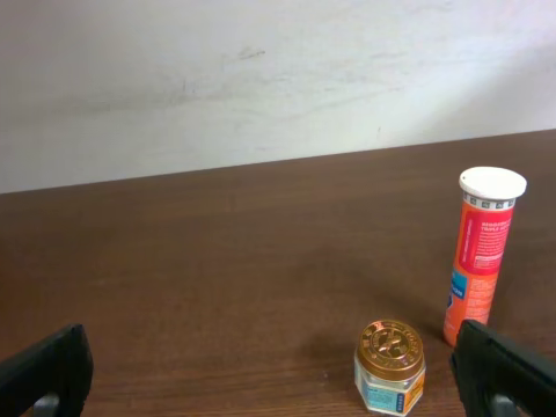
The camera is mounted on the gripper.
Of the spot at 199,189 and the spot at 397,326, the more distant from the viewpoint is the spot at 199,189.
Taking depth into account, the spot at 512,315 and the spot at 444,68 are 0.40 metres apart.
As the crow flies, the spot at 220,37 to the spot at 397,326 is 0.48 metres.
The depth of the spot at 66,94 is 0.59 metres.
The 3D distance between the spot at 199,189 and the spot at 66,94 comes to 0.26 metres.
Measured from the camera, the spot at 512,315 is 0.30 metres away.
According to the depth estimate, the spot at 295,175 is 0.58 metres from the camera.
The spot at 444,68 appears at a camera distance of 0.57 metres.
